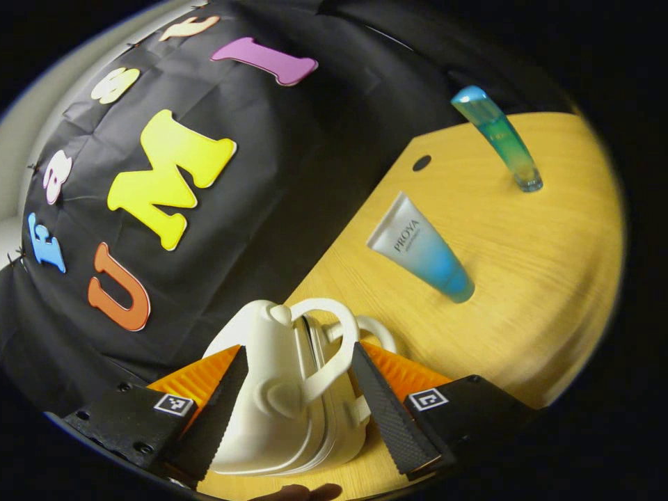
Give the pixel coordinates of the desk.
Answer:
(525, 277)

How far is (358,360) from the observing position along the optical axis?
0.12 metres

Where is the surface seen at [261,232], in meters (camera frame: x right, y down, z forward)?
(-0.163, -0.046, 0.479)

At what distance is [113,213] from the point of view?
0.38 meters

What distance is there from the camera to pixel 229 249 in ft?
1.56

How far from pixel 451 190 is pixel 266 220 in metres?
0.39

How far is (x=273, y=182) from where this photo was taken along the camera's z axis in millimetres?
452

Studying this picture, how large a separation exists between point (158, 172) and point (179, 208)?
0.418 feet

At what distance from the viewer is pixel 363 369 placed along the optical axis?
0.367 ft

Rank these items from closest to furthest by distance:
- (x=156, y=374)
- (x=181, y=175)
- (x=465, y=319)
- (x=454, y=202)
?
1. (x=465, y=319)
2. (x=454, y=202)
3. (x=181, y=175)
4. (x=156, y=374)

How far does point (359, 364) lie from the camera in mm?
120

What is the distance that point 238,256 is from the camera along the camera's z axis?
48.2 cm

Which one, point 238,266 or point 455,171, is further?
point 238,266

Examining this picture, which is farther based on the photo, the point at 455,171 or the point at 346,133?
the point at 346,133

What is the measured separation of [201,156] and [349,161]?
0.35 meters

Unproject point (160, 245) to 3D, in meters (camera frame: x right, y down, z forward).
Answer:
(-0.439, -0.017, 0.438)

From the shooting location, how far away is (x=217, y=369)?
8.9 centimetres

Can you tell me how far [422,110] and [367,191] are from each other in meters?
0.32
